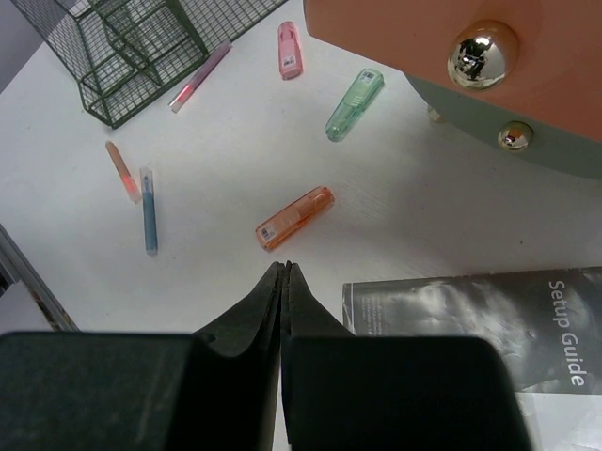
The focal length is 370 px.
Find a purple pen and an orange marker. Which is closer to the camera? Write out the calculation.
Purple pen: pixel (220, 52), depth ~ 48.8 cm
Orange marker: pixel (285, 223), depth ~ 35.9 cm
Compare the depths: 35.9 < 48.8
Closer to the camera: orange marker
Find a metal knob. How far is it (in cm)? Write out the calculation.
Location: (483, 54)
Edge pixels: (454, 41), (511, 69)
Size in pixels = sqrt((511 - 454)**2 + (69 - 41)**2) = 64 px
Physical size ~ 2.1 cm
Depth = focal length * physical size / size in pixels = 370 * 2.1 / 64 = 12.1 cm
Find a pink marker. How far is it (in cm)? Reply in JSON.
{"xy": [289, 52], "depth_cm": 43.6}
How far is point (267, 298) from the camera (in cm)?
10.4
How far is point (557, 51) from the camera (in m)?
0.120
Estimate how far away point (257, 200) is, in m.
0.395
